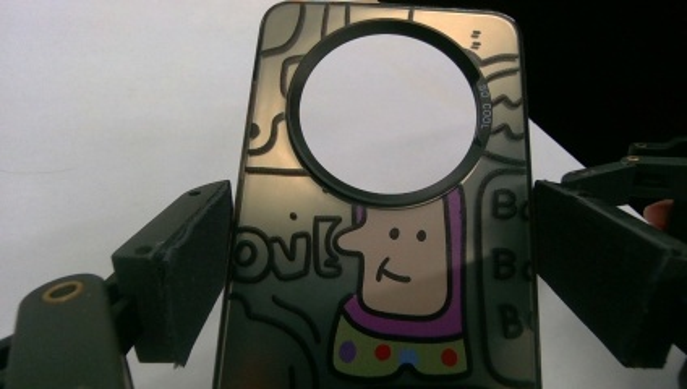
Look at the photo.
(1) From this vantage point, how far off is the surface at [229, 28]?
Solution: 29.2 centimetres.
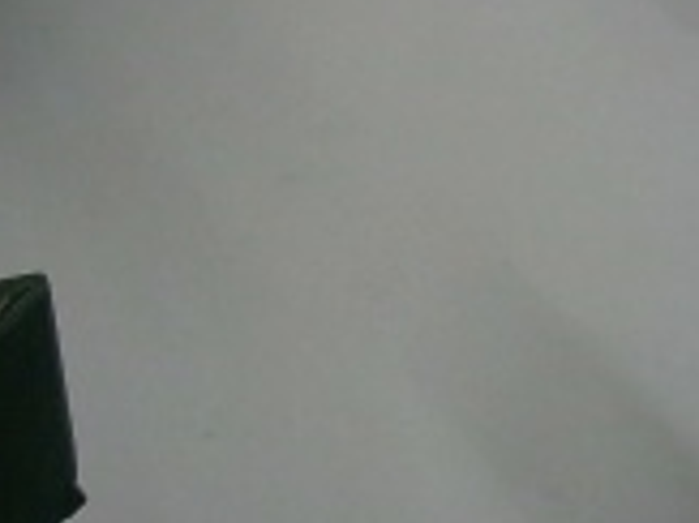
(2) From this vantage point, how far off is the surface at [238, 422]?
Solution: 18.3 centimetres.
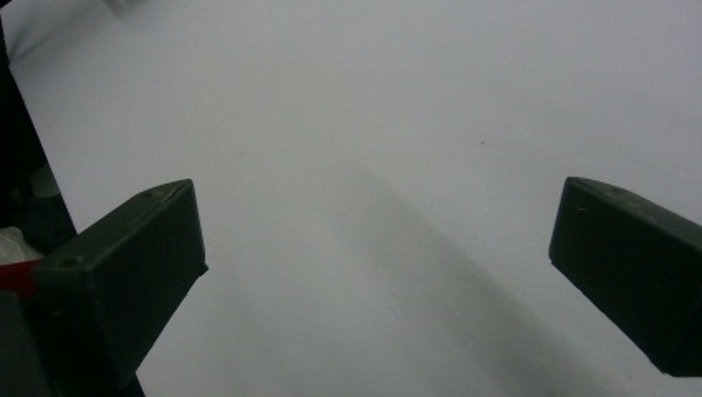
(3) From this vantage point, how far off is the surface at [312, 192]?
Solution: 18.4 centimetres.
